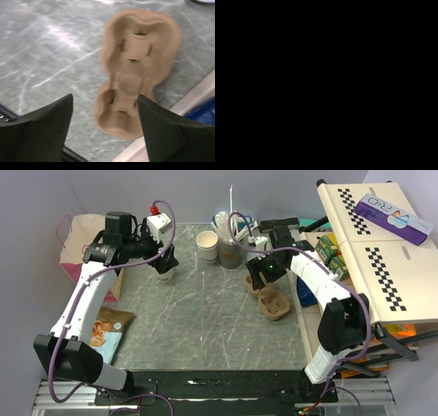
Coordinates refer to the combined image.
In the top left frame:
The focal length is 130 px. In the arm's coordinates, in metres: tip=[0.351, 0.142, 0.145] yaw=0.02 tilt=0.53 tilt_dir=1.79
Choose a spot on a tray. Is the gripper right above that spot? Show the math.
Tray: pixel (134, 67)
Where the gripper would land: (112, 77)
Gap right in the picture ≈ 0.035 m
Gap up in the picture ≈ 0.011 m
Picture right, in the arm's axes = (cos(yaw), sin(yaw)) = (cos(0.02), sin(0.02)) = (1.000, 0.020)
Picture up, in the arm's axes = (-sin(yaw), cos(yaw)) = (-0.020, 1.000)
Move = gap right · picture right + gap up · picture up = 0.035 · (1.000, 0.020) + 0.011 · (-0.020, 1.000) = (0.035, 0.012) m
Goal = tip + move = (0.351, 0.142) + (0.035, 0.012) = (0.386, 0.154) m
Distance to move = √(0.035² + 0.012²) = 0.037 m
Lined up (within 0.02 m)? 0.037 ≥ 0.02, so no
